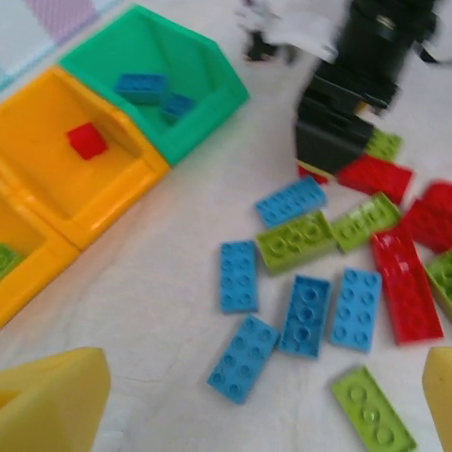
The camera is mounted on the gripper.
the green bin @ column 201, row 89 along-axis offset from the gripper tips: 41.8 cm
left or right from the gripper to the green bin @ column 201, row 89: left
